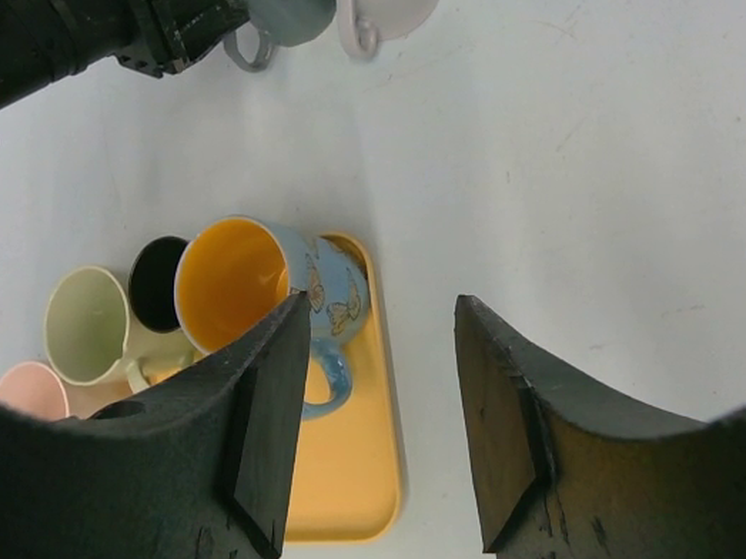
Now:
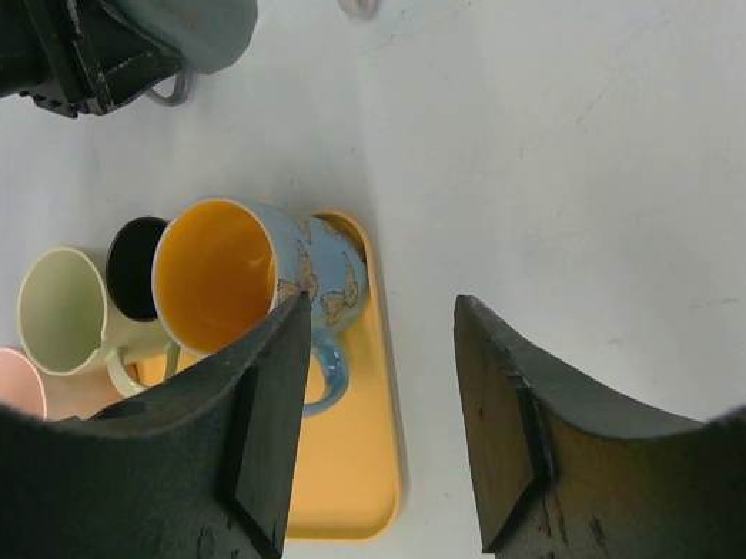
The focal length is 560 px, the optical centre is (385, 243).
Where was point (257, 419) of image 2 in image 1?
on the gripper
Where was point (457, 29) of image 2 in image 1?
[449, 69]
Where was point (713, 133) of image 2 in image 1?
[677, 158]
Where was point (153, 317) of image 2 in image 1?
[174, 327]
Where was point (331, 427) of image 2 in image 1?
[334, 431]
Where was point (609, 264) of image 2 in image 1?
[588, 276]
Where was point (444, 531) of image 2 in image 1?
[441, 530]
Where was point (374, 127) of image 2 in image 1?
[375, 157]
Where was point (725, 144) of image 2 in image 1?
[687, 168]
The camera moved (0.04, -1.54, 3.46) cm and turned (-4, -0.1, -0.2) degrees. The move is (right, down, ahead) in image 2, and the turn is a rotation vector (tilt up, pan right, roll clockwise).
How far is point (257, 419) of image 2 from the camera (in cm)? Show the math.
Match in image 1: it moves with the camera, so can't triangulate
Depth ≈ 8.8 cm
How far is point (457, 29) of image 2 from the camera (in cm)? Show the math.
Match in image 1: (449, 69)
Lens distortion: small
Corrected for the turn = (449, 69) rotated by (4, 0.1, 0.2) degrees = (452, 25)
Parallax in x = 452 - 457 = -5 px, too small to triangulate
Depth ≈ 37.7 cm
